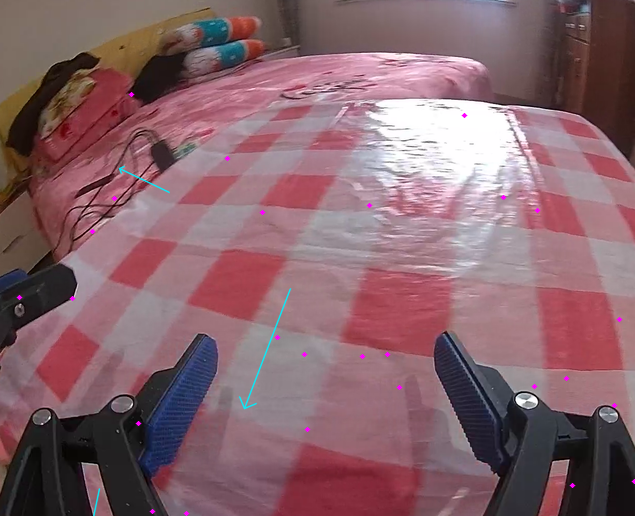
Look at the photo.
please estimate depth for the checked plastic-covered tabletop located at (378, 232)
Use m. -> 0.228 m
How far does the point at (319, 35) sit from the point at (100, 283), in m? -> 3.053 m
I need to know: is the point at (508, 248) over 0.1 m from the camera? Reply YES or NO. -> YES
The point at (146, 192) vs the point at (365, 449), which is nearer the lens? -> the point at (365, 449)
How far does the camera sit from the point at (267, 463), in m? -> 0.124 m
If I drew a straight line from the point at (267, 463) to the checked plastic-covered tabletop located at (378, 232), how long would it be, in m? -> 0.168 m
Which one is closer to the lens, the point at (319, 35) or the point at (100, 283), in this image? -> the point at (100, 283)
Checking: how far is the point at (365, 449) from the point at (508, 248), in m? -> 0.160 m
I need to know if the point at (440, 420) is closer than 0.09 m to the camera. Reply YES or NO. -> NO
